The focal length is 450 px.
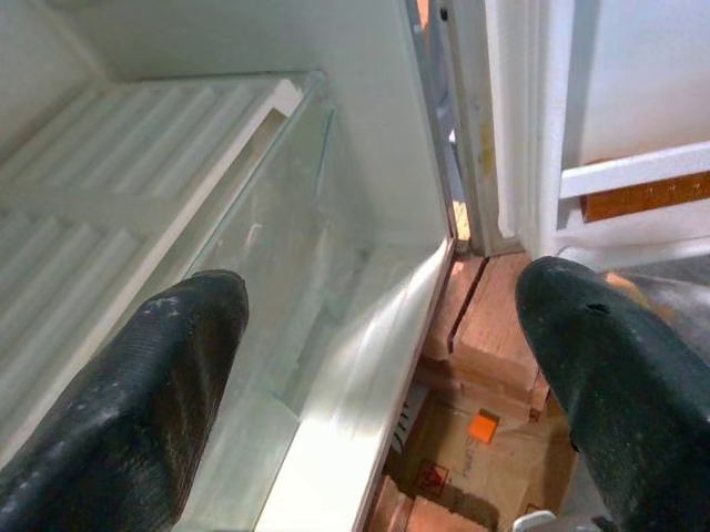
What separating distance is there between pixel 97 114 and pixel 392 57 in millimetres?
265

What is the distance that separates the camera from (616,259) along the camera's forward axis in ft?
1.281

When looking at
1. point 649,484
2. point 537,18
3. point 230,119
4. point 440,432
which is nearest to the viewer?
point 649,484

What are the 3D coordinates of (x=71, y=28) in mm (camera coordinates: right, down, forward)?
(-274, -230, 432)

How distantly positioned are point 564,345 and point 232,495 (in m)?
0.374

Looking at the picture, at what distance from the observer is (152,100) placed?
15.37 inches

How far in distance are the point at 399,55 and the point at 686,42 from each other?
0.679 feet

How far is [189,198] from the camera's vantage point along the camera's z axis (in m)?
0.299

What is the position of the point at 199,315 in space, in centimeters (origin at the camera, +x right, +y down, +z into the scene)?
(-2.6, 0.8, 7.4)

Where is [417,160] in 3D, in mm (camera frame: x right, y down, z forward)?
(59, -104, 439)

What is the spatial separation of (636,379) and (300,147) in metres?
0.351

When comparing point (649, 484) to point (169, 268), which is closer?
point (649, 484)

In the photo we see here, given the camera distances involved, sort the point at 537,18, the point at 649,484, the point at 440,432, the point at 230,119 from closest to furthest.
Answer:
the point at 649,484
the point at 537,18
the point at 230,119
the point at 440,432

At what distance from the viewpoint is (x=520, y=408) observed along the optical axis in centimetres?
58.4

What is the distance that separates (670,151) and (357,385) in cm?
32.5

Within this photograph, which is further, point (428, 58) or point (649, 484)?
point (428, 58)

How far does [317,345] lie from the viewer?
0.469m

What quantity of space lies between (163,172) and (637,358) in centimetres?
32.5

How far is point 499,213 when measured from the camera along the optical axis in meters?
0.465

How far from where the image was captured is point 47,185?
35.3cm

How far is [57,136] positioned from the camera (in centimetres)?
40.0

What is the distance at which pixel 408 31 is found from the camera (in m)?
0.337

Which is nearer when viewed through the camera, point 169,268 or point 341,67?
point 169,268
